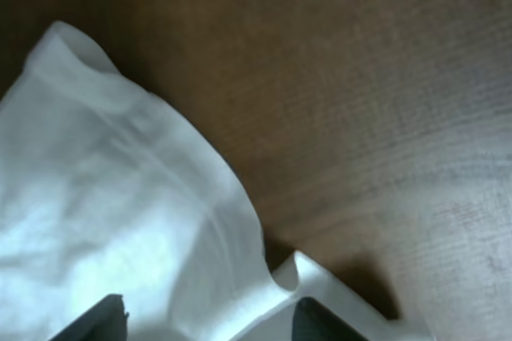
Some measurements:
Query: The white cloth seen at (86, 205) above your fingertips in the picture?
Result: yes
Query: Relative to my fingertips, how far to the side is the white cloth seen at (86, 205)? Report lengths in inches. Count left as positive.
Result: 2.1
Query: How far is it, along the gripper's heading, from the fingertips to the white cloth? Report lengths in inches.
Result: 2.3
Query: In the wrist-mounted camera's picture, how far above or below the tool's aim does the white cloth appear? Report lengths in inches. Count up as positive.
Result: 0.1
